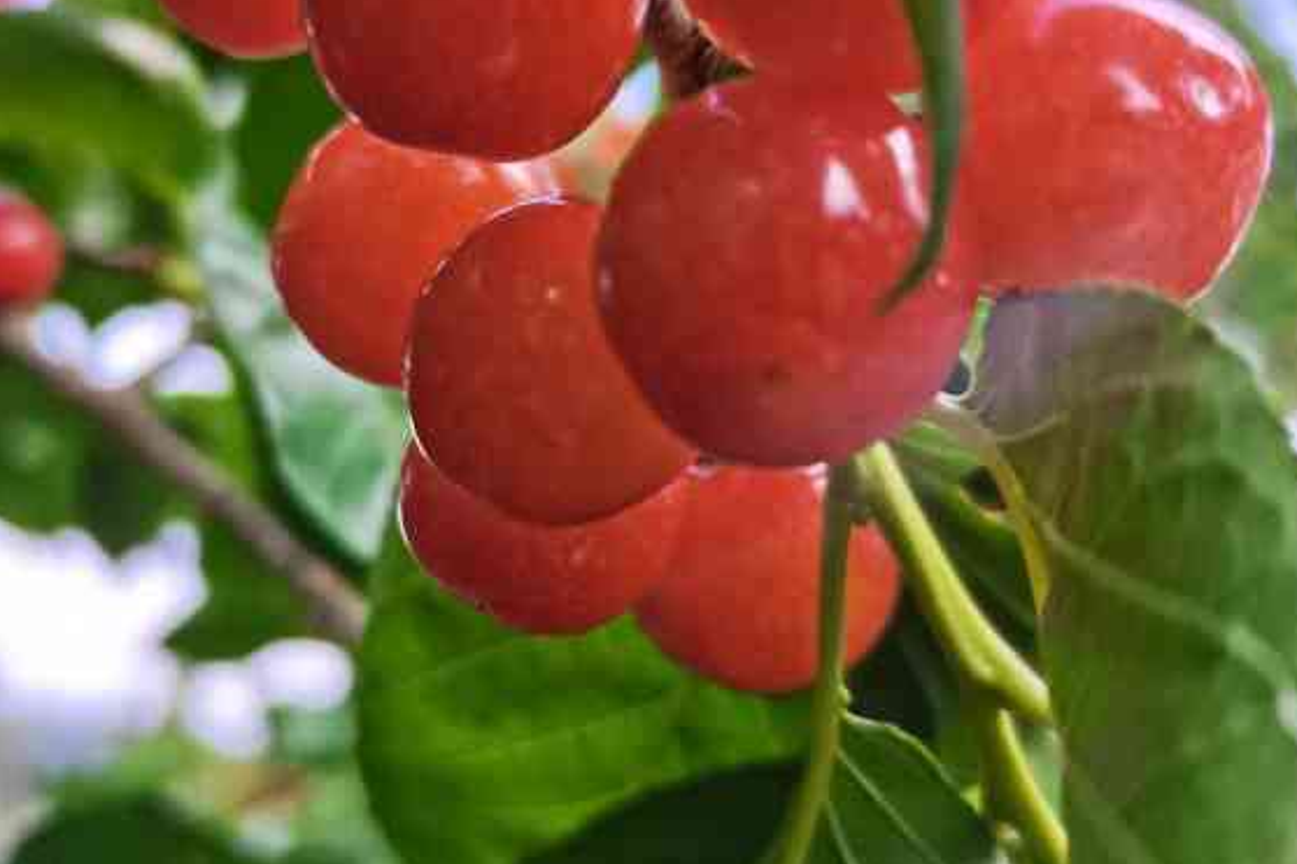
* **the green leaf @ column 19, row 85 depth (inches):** 16.2
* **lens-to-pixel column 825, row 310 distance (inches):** 6.7
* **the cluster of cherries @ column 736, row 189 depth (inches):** 6.7
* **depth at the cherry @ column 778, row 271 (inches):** 6.7
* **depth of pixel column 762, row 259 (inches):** 6.7
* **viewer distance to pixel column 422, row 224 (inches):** 8.0
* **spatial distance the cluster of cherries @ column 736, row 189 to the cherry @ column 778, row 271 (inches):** 0.2
